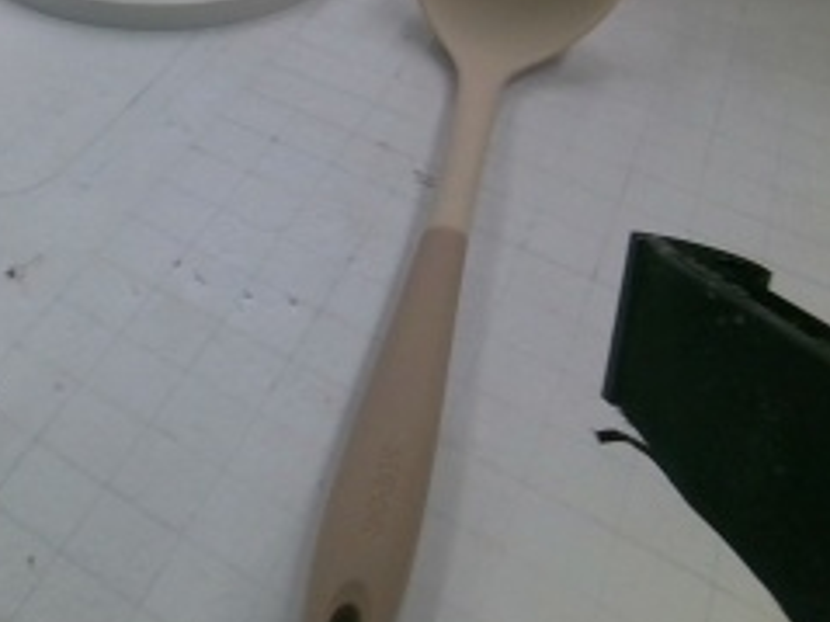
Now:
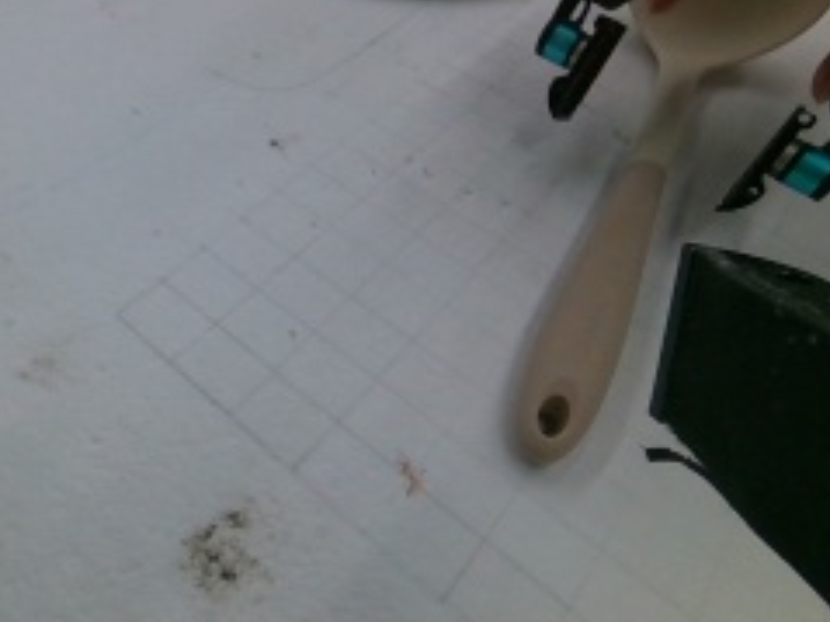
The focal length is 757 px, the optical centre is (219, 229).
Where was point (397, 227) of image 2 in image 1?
[163, 367]
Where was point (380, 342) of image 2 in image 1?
[141, 546]
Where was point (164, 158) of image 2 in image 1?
out of view
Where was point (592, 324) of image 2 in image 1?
[384, 483]
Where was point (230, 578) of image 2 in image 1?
out of view
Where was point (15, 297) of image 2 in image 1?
out of view
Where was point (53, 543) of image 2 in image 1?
out of view
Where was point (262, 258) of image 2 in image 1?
out of view
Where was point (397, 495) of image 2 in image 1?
out of view
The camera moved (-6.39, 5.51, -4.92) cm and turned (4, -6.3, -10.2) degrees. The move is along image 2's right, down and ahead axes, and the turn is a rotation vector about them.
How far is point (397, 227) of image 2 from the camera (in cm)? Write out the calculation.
In image 1: (163, 367)
Lens distortion: small
Corrected for the turn = (163, 367) rotated by (-4, 6.3, 10.2) degrees = (217, 417)
Disparity in y = 417 - 227 = 190 px
Pixels from centre = 417 - 229 = 188 px
Depth = (focal length * move down - pixels from centre * move ahead) / disparity = (757 * 5.51 - 188 * (-4.92)) / 190 = (4171.07 - (-924.96)) / 190 = 5096.03 / 190 = 26.8 cm
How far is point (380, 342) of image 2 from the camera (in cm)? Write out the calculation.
In image 1: (141, 546)
Lens distortion: small
Corrected for the turn = (141, 546) rotated by (-4, 6.3, 10.2) degrees = (162, 594)
Disparity in y = 594 - 342 = 252 px
Pixels from centre = 594 - 229 = 365 px
Depth = (focal length * move down - pixels from centre * move ahead) / disparity = (757 * 5.51 - 365 * (-4.92)) / 252 = (4171.07 - (-1795.8)) / 252 = 5966.87 / 252 = 23.7 cm
